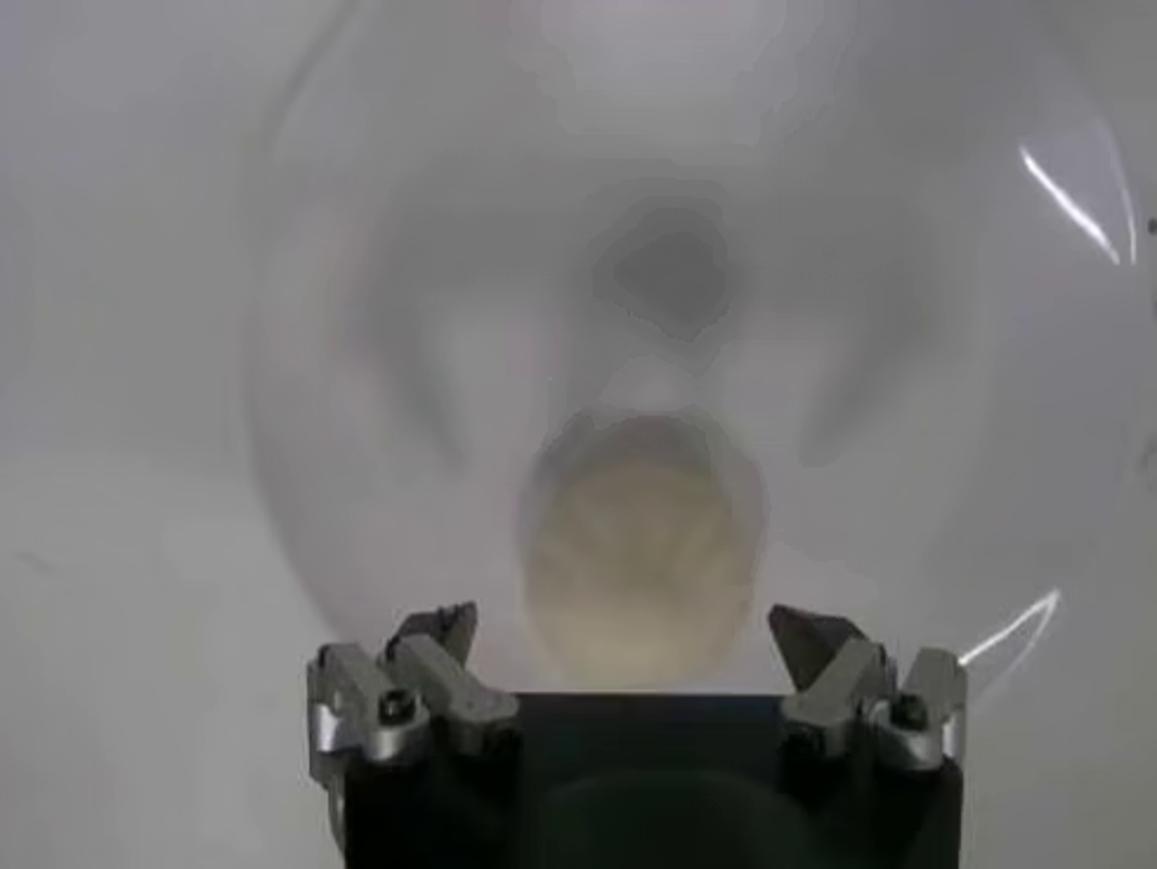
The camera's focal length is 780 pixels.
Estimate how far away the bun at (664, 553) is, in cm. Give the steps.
Actual span ≈ 8.5 cm
Edges: (527, 553), (754, 553)
Span in pixels = 754 - 527 = 227 px
Depth = focal length * actual span / span in pixels = 780 * 8.5 / 227 = 29.2 cm
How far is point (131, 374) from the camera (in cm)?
27.3
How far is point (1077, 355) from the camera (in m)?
0.290
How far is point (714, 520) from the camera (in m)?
0.288
